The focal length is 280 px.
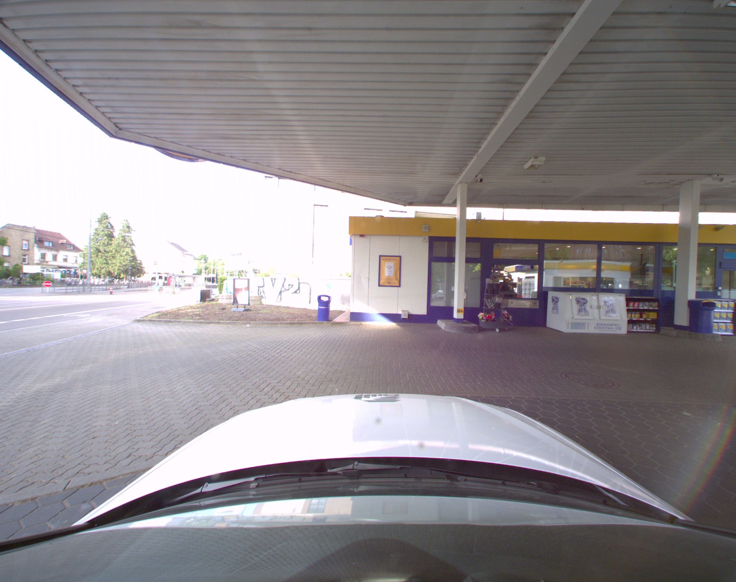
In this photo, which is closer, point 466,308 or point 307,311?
point 466,308

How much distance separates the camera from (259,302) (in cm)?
1873

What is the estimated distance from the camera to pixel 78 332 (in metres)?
9.07

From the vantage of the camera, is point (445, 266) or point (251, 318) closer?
point (445, 266)

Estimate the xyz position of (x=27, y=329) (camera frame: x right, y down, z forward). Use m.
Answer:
(-12.12, 1.39, 9.67)

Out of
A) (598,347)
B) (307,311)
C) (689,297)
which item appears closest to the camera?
(598,347)

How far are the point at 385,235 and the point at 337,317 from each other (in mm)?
3665

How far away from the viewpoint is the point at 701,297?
888 cm

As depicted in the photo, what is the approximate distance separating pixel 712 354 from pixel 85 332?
1721cm

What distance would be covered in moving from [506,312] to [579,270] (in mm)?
8384

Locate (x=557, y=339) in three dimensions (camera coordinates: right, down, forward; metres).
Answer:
(4.91, 1.32, 7.34)

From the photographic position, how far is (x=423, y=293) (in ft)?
30.7

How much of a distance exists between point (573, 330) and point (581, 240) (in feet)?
10.1

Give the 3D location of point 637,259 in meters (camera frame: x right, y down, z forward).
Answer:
(13.09, -1.45, 13.66)

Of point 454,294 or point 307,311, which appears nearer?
point 454,294

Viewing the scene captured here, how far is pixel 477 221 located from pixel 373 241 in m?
3.50

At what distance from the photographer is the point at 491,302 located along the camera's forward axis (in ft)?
27.6

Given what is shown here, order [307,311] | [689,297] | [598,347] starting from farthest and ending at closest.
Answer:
[307,311]
[689,297]
[598,347]

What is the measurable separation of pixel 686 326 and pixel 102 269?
8847 cm

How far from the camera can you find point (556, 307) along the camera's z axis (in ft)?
28.5

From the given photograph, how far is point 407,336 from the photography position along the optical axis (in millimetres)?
7357

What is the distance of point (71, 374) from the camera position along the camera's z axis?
491 cm

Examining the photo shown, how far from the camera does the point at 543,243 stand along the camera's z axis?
919 cm
